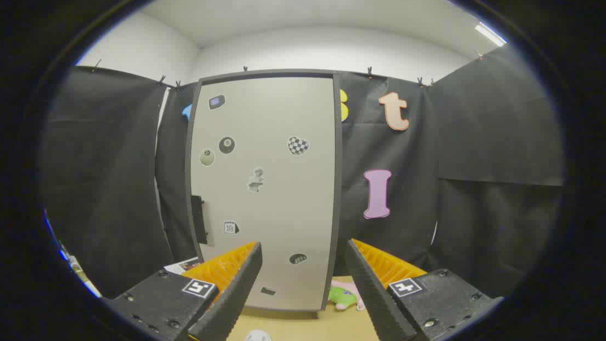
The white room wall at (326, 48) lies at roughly 1.01 m from the camera.
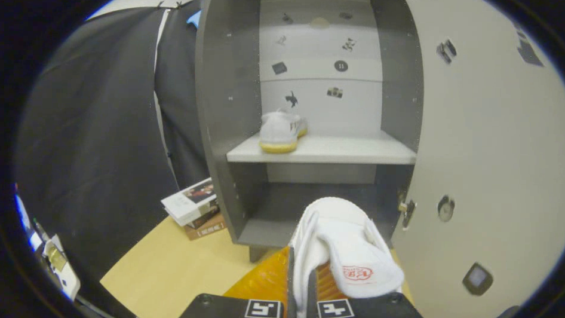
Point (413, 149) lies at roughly 0.31 m from the camera.
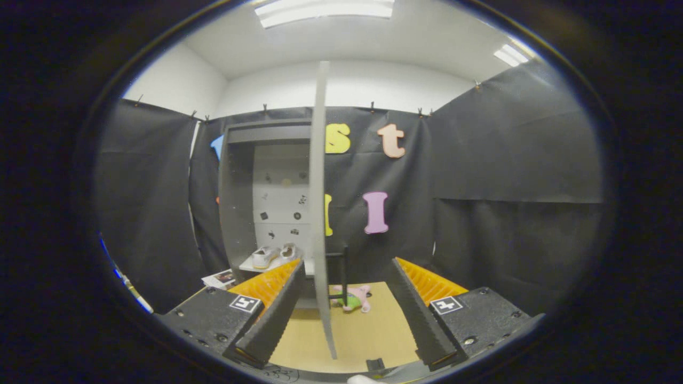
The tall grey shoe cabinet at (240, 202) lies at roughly 0.64 m from the camera.
